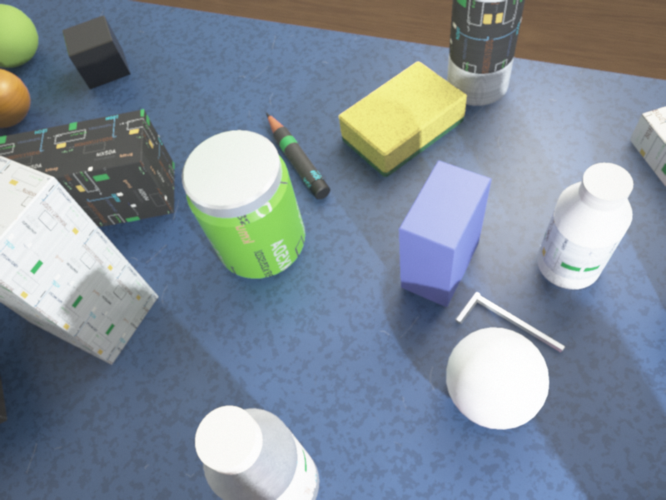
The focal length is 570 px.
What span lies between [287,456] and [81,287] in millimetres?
197

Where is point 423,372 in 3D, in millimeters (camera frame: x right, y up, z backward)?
(68, -92, -429)

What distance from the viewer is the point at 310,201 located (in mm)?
522

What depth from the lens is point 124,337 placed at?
0.465 m

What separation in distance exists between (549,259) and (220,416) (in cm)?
28.0

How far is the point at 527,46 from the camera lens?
178.7 centimetres

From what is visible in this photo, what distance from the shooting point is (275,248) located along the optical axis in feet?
1.479

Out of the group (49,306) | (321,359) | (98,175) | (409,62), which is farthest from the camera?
(409,62)

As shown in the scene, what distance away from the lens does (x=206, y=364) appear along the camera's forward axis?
17.83 inches

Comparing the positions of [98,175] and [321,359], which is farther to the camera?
[98,175]

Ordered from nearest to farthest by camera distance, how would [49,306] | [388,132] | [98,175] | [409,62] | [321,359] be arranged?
[49,306], [321,359], [98,175], [388,132], [409,62]

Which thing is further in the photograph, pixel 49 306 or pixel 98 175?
pixel 98 175

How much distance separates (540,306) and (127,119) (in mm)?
377

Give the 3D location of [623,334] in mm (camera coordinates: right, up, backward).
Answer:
(217, -63, -426)

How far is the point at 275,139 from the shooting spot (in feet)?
1.809

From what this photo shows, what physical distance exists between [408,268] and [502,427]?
129 mm

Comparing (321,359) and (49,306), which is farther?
(321,359)

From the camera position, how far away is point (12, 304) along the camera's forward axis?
42.6 cm

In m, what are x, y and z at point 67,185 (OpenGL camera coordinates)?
(-0.223, 0.054, -0.479)

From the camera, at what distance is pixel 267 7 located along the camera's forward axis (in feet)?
6.677

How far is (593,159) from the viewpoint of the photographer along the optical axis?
50.8cm

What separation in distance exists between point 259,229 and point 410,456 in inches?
7.65

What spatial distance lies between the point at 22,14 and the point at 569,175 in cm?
60.8
